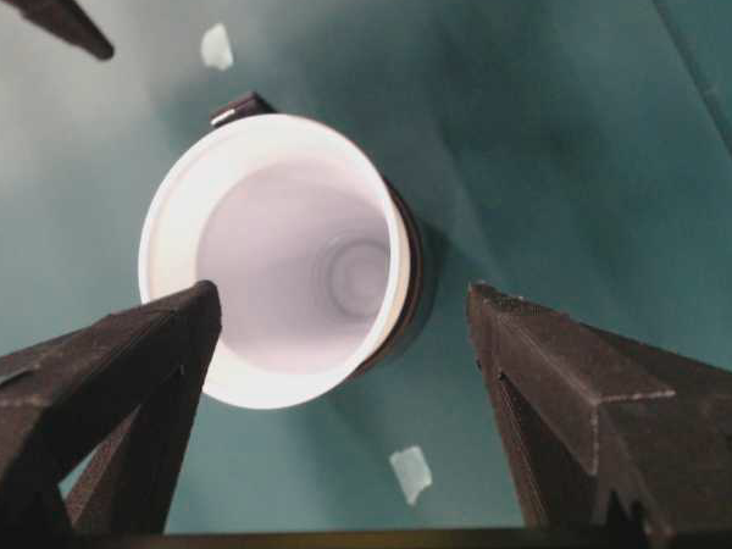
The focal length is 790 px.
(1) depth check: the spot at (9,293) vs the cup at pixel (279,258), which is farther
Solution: the spot at (9,293)
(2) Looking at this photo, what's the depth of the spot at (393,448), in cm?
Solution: 29.1cm
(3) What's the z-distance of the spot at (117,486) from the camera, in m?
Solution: 0.116m
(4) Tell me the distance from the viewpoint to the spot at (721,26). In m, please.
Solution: 0.280m
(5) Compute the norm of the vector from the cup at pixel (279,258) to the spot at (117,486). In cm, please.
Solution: 15.5cm
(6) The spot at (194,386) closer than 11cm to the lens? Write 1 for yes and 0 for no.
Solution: 0
